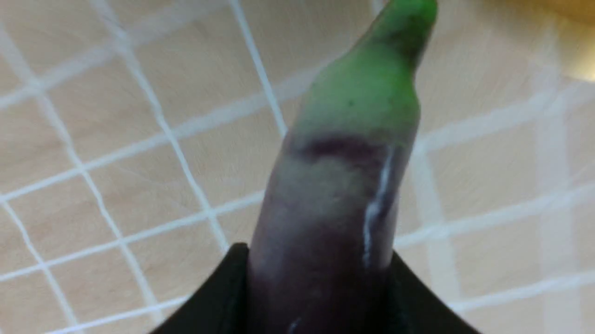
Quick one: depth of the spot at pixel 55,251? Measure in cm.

That's 19.1 cm.

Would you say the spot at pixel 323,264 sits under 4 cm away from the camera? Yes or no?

no

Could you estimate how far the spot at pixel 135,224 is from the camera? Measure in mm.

Approximately 177 mm.

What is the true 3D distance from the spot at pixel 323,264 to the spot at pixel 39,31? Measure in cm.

Close to 13.2 cm.

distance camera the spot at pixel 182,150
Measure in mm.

Maybe 158 mm.

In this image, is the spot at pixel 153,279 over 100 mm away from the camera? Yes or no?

yes

